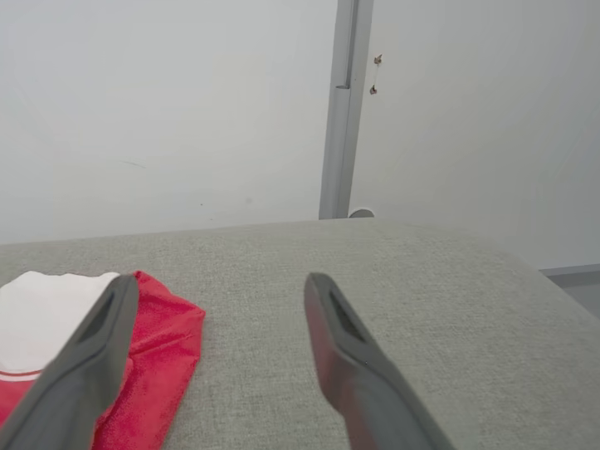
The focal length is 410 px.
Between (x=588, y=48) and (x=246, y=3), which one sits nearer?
(x=246, y=3)

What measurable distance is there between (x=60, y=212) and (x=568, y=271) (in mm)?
859

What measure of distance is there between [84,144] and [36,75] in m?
0.090

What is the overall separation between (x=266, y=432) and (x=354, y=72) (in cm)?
44.7

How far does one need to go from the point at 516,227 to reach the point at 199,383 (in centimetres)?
66.9

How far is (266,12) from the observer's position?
44.3 cm

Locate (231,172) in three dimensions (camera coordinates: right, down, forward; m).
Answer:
(-0.086, -0.067, 0.512)

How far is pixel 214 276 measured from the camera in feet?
0.994

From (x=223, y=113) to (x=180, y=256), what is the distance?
222 millimetres

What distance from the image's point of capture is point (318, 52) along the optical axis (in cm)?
48.1

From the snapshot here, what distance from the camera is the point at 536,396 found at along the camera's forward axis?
0.797ft

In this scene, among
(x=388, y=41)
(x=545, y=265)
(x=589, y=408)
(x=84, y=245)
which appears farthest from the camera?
(x=545, y=265)

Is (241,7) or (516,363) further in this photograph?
(241,7)

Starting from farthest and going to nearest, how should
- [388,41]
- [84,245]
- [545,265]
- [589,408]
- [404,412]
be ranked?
[545,265] > [388,41] > [84,245] > [589,408] > [404,412]

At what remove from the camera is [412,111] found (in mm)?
597

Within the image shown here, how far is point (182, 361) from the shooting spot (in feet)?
0.720

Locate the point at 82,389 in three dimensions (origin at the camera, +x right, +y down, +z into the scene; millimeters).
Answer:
(-39, 30, 68)

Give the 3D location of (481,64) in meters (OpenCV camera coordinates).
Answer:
(0.238, -0.215, 0.597)

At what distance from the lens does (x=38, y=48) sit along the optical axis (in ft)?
1.249

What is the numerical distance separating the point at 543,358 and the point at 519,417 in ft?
0.175

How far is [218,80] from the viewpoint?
0.458 m

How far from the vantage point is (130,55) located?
0.415 metres

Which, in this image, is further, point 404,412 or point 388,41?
point 388,41
